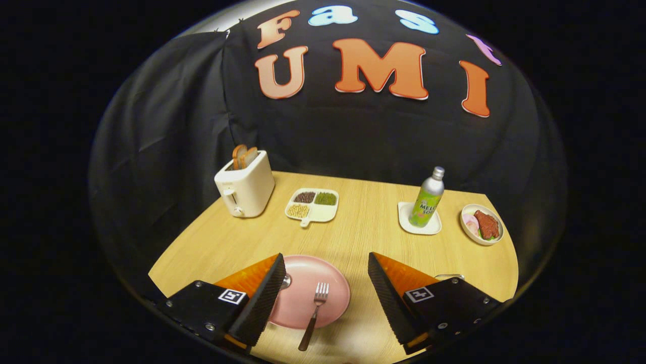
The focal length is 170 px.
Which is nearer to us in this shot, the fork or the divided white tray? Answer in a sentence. The fork is nearer the lens.
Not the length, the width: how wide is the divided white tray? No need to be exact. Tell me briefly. 0.17 meters or so.
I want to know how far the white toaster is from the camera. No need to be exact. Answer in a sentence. It's roughly 0.42 meters from the lens.
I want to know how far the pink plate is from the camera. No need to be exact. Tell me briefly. 0.28 meters from the camera.
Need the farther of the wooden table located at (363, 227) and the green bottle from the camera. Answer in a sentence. The wooden table lies farther out.
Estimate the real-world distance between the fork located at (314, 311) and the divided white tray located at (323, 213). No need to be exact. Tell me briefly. About 0.32 meters, straight-line.
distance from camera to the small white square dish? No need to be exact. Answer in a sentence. It's about 0.41 meters away.
